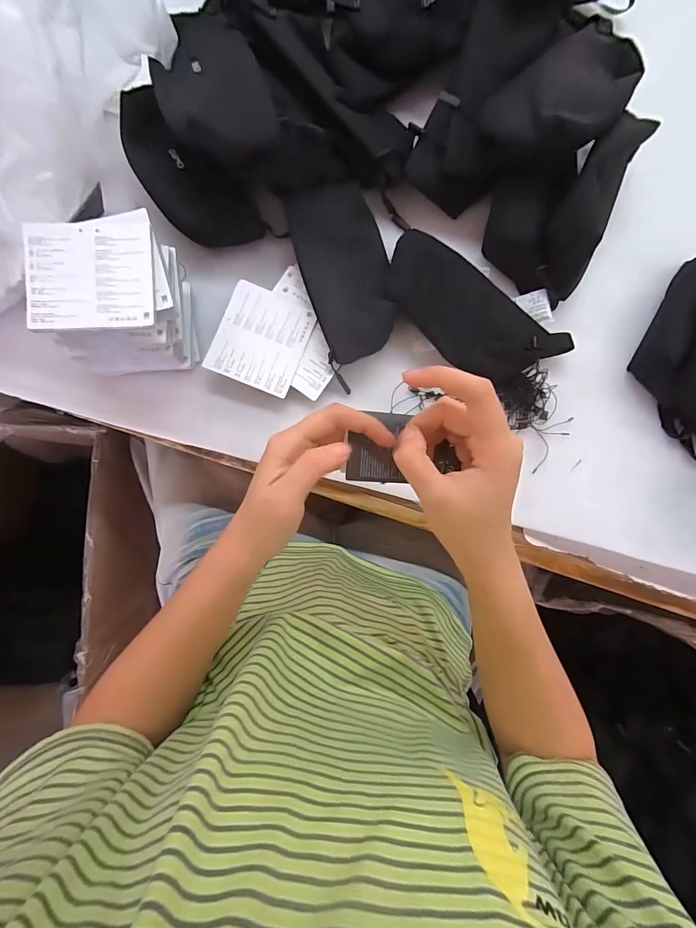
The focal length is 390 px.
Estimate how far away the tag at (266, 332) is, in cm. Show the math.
Endpoints: (277, 292), (241, 383)
True span ~ 10.1 cm
Span in the image = sqrt((277 - 241)**2 + (383 - 292)**2) = 98 px
Depth = focal length * true span / span in the image = 390 * 10.1 / 98 = 40.2 cm
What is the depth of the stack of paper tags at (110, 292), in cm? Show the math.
Endpoints: (25, 292), (191, 292)
True span ~ 15.7 cm
Span in the image = 191 - 25 = 166 px
Depth = focal length * true span / span in the image = 390 * 15.7 / 166 = 36.9 cm
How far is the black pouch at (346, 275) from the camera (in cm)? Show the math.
Endpoints: (318, 188), (371, 355)
True span ~ 18.6 cm
Span in the image = sqrt((371 - 318)**2 + (355 - 188)**2) = 175 px
Depth = focal length * true span / span in the image = 390 * 18.6 / 175 = 41.5 cm
